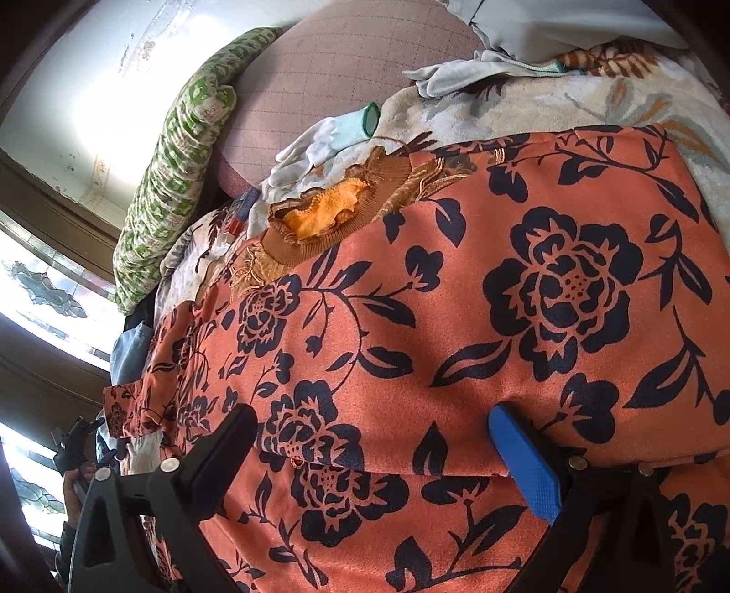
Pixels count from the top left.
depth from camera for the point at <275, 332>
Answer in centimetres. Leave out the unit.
18.5
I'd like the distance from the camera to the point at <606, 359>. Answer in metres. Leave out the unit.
0.076
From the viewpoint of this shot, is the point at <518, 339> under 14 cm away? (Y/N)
Y
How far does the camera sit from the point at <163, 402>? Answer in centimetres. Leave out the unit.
27.1
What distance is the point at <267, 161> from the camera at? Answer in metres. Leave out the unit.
0.387
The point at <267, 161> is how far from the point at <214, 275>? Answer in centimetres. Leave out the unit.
20.6
